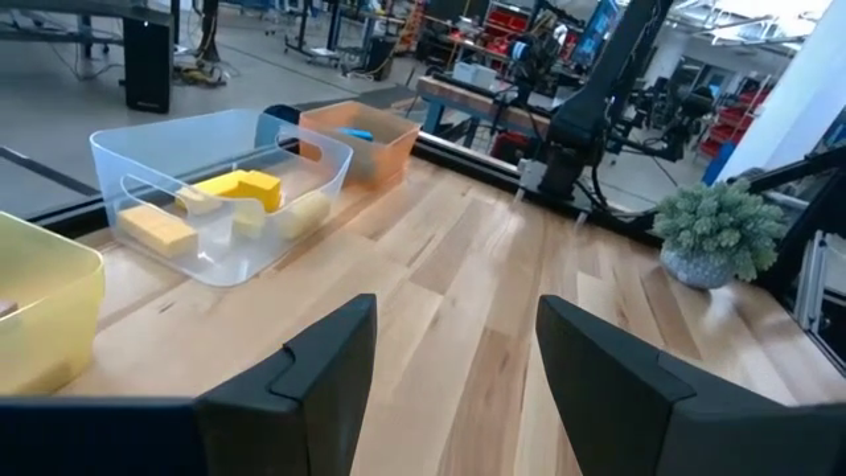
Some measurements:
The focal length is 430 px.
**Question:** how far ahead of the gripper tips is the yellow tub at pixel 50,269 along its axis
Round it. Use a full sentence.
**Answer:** Counting only the direction the gripper points, the yellow tub at pixel 50,269 is ahead of the jaw tips by 12 centimeters.

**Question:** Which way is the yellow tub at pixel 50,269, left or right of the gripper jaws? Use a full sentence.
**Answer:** To grasp the yellow tub at pixel 50,269, the jaws have to slide left.

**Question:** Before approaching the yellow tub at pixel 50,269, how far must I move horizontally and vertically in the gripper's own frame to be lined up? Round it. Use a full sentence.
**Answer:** To line the gripper up with the yellow tub at pixel 50,269 in its own frame, it should move 22 centimeters to the left and 4 centimeters down.

